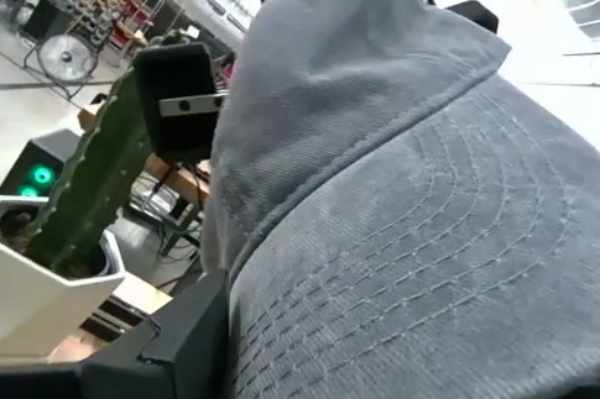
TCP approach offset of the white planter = 22.1 centimetres.
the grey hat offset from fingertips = Right 1.6 centimetres, up 2.8 centimetres, back 3.2 centimetres.
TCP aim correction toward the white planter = Left 26.9 centimetres, down 14.1 centimetres.
